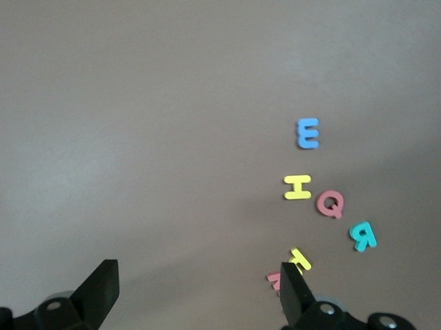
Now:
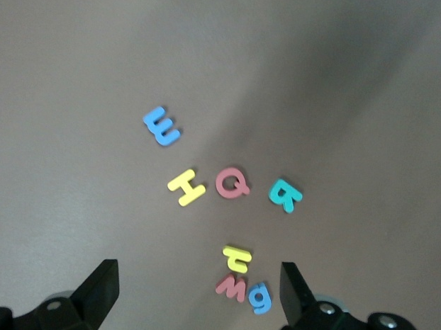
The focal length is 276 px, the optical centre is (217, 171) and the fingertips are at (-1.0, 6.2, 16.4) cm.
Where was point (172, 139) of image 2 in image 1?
[310, 146]
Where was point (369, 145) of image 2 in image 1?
out of view
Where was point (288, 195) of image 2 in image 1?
[366, 237]
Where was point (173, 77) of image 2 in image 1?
[338, 103]
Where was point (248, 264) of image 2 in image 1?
[304, 271]
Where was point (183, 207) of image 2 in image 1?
[286, 199]
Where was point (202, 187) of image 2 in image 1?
[309, 193]
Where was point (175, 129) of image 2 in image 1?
[317, 140]
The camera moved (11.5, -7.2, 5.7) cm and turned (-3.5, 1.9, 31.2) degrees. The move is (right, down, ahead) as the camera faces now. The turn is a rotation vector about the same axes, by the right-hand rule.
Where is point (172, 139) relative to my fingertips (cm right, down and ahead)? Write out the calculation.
Match in image 1: (310, 146)
Lens distortion: small
Corrected for the turn = (310, 146) rotated by (3.5, -1.9, -31.2) degrees = (271, 88)
Shift in x = 271 - 172 = 99 px
Pixels from centre = 271 - 217 = 54 px
Depth = (focal length * move right - pixels from centre * move ahead) / shift = (276 * 11.5 - 54 * 5.7) / 99 = (3174 - 307.8) / 99 = 2866.2 / 99 = 29.0 cm
Right of the camera = (x - centre x) * depth / focal length = (172 - 217) * 29.0 / 276 = -4.7 cm
Down from the camera = (y - centre y) * depth / focal length = (139 - 171) * 29.0 / 276 = -3.4 cm
From the fingertips = (right, down, depth) - fingertips = (-4.7, -3.4, 29.0) - (-1.0, 6.2, 16.4) = (-3.7, -9.6, 12.6) cm
Would the fingertips close on that exact spot? no
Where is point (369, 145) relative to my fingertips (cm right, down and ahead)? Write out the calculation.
Match in image 1: out of view, so can't triangulate
Depth by eye ~ 31.1 cm
Right of the camera ~ 17.4 cm
Down from the camera ~ -3.0 cm
From the fingertips = (right, down, depth) - fingertips = (17.4, -3.0, 31.1) - (-1.0, 6.2, 16.4) = (18.4, -9.2, 14.7) cm
Would the fingertips close on that exact spot? no
